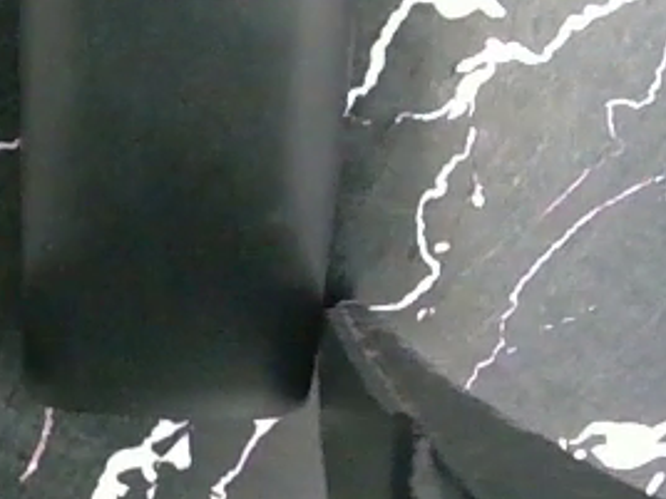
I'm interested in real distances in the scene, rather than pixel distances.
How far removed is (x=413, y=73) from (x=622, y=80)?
1.03 inches

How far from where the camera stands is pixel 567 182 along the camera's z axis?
0.145 metres

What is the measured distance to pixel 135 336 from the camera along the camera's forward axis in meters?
0.137

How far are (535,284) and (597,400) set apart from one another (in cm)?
2.5

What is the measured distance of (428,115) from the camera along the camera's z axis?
137 millimetres

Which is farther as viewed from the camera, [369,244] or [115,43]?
[369,244]

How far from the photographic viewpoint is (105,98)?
0.397 feet

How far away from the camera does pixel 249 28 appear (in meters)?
0.119

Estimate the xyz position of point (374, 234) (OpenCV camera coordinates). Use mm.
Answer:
(5, -2, 146)

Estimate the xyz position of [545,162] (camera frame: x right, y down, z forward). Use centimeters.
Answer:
(2.7, -1.1, 14.3)

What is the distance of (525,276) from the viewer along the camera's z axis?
0.153 metres

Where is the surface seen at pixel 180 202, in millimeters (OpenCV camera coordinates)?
(-19, -6, 128)

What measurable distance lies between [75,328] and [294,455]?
0.047 meters

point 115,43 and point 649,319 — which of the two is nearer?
point 115,43

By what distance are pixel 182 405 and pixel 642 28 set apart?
2.96 inches

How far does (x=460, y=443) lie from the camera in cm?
9.5

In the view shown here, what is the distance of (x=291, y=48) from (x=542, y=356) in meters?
0.065

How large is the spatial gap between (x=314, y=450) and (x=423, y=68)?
6.4cm

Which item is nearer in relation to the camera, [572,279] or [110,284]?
[110,284]

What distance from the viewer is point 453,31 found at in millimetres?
132

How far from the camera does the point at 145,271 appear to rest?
0.434 ft
